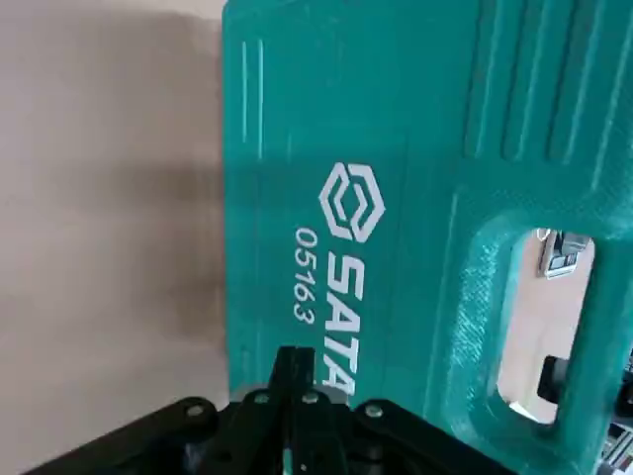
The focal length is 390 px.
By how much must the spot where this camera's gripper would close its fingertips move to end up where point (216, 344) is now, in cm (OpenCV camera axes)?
(-9.1, 4.8, 21.5)

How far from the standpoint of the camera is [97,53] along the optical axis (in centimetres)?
26.3

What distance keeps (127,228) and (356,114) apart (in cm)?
21.8

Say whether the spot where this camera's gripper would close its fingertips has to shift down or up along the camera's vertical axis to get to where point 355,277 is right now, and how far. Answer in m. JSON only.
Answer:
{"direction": "up", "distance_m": 0.034}

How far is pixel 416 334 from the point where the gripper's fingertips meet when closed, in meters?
0.053

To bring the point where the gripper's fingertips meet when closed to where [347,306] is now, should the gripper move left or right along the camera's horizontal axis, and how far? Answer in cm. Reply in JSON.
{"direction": "right", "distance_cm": 2.3}

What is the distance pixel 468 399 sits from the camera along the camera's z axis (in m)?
0.161

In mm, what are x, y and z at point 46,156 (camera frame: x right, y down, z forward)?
(-185, -59, 259)

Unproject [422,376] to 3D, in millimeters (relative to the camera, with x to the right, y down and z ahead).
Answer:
(45, 57, 164)

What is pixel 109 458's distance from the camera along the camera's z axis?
0.084 meters

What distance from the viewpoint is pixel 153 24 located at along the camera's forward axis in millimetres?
278

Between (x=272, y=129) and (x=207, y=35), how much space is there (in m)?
0.149

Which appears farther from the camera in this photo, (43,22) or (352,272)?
(43,22)

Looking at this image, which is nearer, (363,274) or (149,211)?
(363,274)

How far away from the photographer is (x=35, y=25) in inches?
9.48

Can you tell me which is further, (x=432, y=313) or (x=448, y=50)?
(x=432, y=313)

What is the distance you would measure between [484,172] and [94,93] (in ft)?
0.870

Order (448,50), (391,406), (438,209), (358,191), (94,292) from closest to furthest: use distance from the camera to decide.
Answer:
(391,406) → (448,50) → (438,209) → (358,191) → (94,292)

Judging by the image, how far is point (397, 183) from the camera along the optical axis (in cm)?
16.0

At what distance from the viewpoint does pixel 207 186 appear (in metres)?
0.330

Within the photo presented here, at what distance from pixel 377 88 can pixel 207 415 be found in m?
0.132

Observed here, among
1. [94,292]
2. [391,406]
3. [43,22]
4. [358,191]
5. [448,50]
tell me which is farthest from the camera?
[94,292]

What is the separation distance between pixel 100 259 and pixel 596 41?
12.46 inches

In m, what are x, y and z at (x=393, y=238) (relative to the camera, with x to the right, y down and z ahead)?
(0.033, -0.002, 0.167)

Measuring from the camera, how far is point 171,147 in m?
0.305

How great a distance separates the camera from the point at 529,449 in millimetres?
151

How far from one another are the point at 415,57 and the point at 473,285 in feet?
0.288
